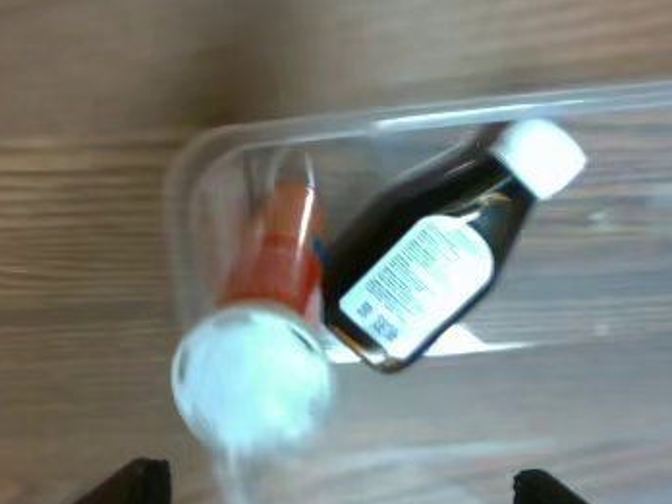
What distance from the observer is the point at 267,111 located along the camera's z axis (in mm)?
254

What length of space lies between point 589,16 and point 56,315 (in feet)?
0.841

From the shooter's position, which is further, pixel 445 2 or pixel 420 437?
pixel 420 437

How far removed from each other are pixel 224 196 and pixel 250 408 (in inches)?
5.77

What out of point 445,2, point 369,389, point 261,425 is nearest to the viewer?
point 261,425

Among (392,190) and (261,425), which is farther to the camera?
(392,190)

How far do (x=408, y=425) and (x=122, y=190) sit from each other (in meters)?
0.171

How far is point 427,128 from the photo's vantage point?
25.9 cm

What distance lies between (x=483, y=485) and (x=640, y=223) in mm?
150

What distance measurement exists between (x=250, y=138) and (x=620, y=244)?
0.554 feet

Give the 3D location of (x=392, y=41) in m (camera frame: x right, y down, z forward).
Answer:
(0.022, -0.082, 0.248)

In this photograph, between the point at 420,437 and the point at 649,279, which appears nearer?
the point at 649,279

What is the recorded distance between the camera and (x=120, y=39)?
0.243m

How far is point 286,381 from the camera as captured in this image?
0.432ft

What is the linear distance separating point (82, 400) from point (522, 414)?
8.29 inches

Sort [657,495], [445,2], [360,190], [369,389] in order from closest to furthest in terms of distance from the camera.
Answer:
[445,2] → [360,190] → [369,389] → [657,495]

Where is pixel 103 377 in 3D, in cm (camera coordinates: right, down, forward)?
(-10.7, 5.8, 28.8)

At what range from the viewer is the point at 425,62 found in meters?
0.251

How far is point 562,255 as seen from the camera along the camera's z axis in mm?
279

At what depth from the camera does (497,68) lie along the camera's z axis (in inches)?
9.96

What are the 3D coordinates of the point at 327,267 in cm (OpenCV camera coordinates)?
(-0.4, 0.7, 26.8)

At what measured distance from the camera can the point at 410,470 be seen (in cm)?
31.1

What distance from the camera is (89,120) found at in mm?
252
